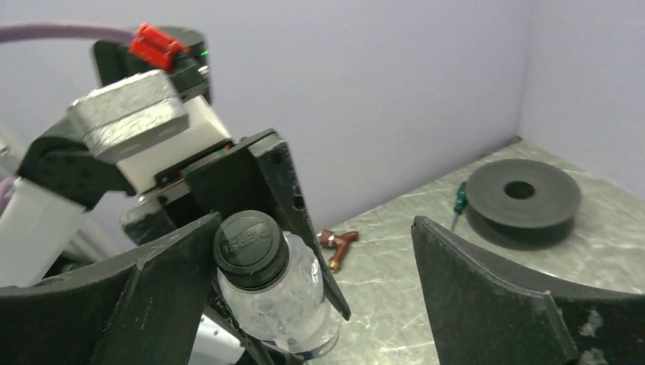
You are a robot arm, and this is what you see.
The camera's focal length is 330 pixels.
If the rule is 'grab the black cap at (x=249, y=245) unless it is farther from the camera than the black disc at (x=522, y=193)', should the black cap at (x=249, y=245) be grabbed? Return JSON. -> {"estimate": "yes"}
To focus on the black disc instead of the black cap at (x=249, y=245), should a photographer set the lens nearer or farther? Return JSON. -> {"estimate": "farther"}
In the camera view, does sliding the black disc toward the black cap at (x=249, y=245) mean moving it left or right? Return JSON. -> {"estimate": "left"}
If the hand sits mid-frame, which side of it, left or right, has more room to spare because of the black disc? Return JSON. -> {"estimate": "left"}
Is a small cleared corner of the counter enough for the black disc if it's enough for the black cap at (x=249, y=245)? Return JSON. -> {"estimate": "no"}
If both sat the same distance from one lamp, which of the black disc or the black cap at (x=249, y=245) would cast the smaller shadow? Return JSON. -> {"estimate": "the black cap"}
